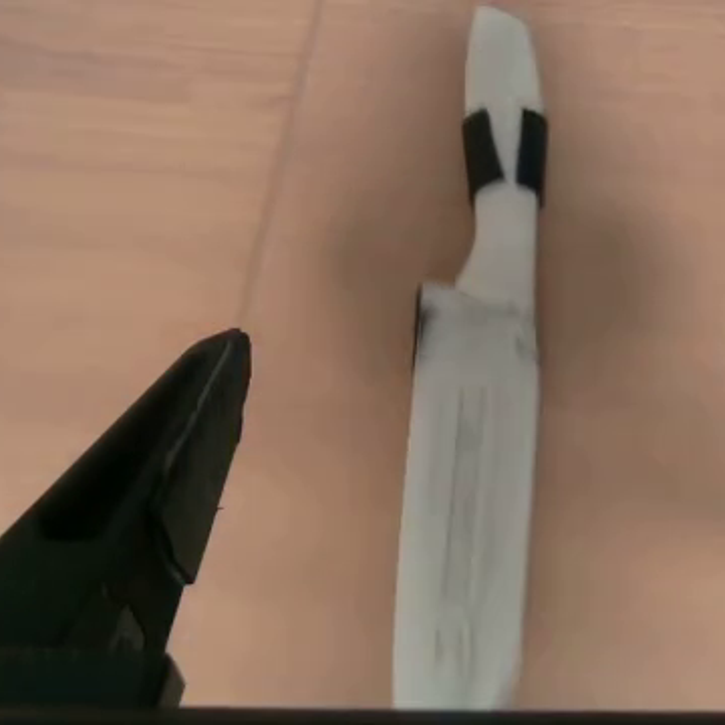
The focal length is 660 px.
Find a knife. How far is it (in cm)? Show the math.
Position in the image: (476, 444)
Edges: (416, 356), (536, 364)
Apparent span = √((536 - 416)² + (364 - 356)²) = 120 px
Actual span ≈ 4.4 cm
Distance = focal length · actual span / apparent span = 660 · 4.4 / 120 = 24.2 cm
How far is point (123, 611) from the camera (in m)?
0.076
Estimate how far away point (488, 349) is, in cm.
23.7
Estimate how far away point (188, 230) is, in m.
0.273
